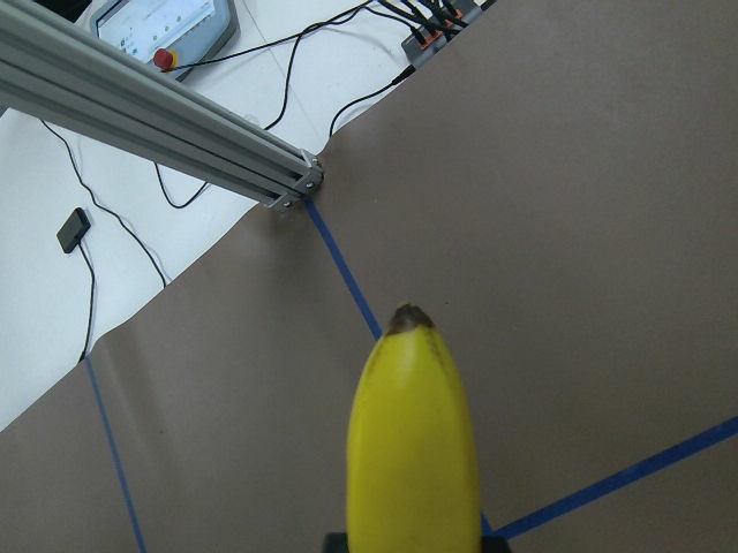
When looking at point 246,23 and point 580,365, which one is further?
point 246,23

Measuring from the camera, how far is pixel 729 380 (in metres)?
0.369

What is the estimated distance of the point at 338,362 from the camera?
524 mm

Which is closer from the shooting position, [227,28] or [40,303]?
[227,28]

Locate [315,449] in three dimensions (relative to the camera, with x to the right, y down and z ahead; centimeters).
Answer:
(-5.3, 17.3, 52.5)

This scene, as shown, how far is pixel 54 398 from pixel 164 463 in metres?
0.237

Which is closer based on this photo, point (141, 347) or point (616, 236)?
point (616, 236)

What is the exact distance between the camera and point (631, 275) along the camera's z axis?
408 millimetres

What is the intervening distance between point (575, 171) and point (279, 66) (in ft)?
1.589

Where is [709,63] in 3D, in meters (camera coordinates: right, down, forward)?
(0.257, -0.159, 0.400)

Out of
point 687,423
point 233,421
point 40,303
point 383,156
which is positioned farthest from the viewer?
point 40,303

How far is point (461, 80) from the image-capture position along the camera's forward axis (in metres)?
0.497

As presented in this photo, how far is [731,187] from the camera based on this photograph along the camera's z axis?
38.3cm

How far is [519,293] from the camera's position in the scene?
447 millimetres

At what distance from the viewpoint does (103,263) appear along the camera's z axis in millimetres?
899

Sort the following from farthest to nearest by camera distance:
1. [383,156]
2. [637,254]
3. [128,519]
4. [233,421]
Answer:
[128,519]
[233,421]
[383,156]
[637,254]

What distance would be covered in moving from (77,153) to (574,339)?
931 millimetres

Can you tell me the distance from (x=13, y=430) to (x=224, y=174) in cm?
58.7

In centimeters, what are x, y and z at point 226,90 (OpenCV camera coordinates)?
(-21.6, -27.9, 80.4)

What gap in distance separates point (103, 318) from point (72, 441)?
9.13 inches

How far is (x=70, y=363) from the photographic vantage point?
0.909 meters

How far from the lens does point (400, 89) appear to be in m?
0.528

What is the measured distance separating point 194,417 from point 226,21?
567mm
